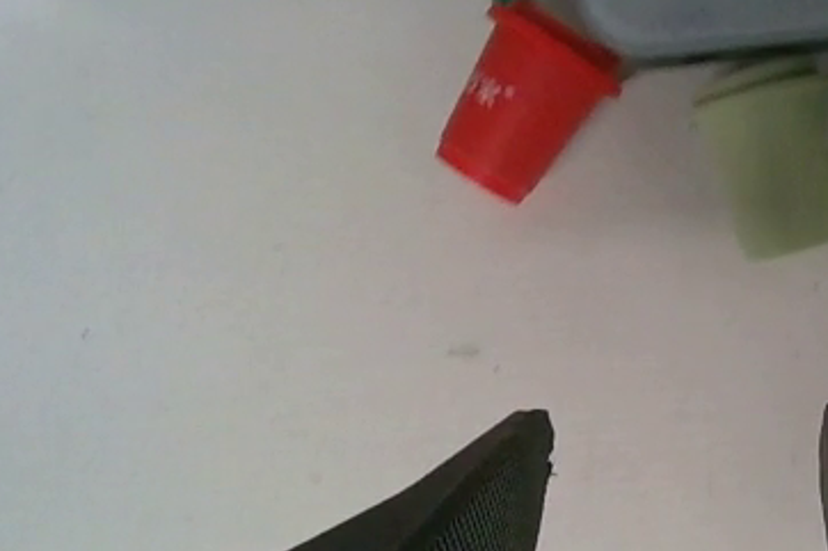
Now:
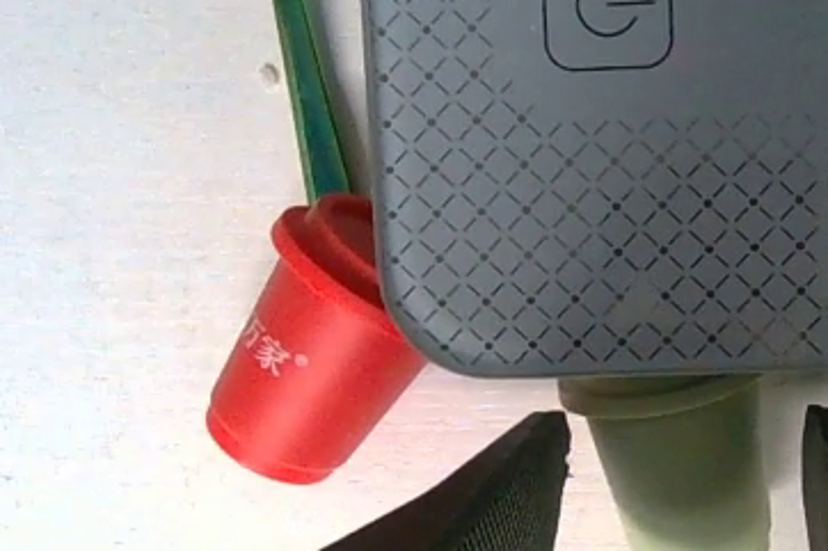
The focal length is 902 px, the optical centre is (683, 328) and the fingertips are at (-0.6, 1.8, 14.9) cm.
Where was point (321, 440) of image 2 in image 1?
[523, 163]
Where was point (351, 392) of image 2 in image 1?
[543, 119]
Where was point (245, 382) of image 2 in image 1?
[469, 116]
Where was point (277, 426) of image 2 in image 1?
[494, 147]
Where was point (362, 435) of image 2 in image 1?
[550, 161]
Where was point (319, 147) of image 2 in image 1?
out of view
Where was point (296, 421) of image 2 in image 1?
[506, 145]
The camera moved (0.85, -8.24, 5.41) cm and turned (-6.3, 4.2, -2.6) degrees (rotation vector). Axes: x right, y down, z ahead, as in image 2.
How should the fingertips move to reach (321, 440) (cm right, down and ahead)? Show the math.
Match in image 1: (523, 163)
Lens distortion: small
Corrected for the turn = (523, 163) rotated by (6.3, -4.2, 2.6) degrees = (459, 45)
Parallax in y = 45 - 440 = -395 px
Pixels from centre = 45 - 328 = -283 px
Depth = (focal length * move down - pixels from centre * move ahead) / parallax = (902 * (-8.24) - (-283) * 5.41) / (-395) = (-7432.48 - (-1531.03)) / (-395) = -5901.45 / (-395) = 14.9 cm
Right of the camera = (x - centre x) * depth / focal length = (321 - 683) * 14.9 / 902 = -6.0 cm
Down from the camera = (y - centre y) * depth / focal length = (440 - 328) * 14.9 / 902 = 1.9 cm
Offset = (right, down, depth) - fingertips = (-6.0, 1.9, 14.9) - (-0.6, 1.8, 14.9) = (-5.4, 0.1, 0.0) cm
Would the fingertips close on that exact spot? no
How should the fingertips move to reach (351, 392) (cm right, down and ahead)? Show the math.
Match in image 1: (543, 119)
Lens distortion: small
Corrected for the turn = (543, 119) rotated by (6.3, -4.2, 2.6) degrees = (481, -1)
Parallax in y = -1 - 392 = -393 px
Pixels from centre = -1 - 328 = -329 px
Depth = (focal length * move down - pixels from centre * move ahead) / parallax = (902 * (-8.24) - (-329) * 5.41) / (-393) = (-7432.48 - (-1779.89)) / (-393) = -5652.59 / (-393) = 14.4 cm
Right of the camera = (x - centre x) * depth / focal length = (351 - 683) * 14.4 / 902 = -5.3 cm
Down from the camera = (y - centre y) * depth / focal length = (392 - 328) * 14.4 / 902 = 1.0 cm
Offset = (right, down, depth) - fingertips = (-5.3, 1.0, 14.4) - (-0.6, 1.8, 14.9) = (-4.7, -0.8, -0.5) cm
Would the fingertips close on that exact spot? maybe
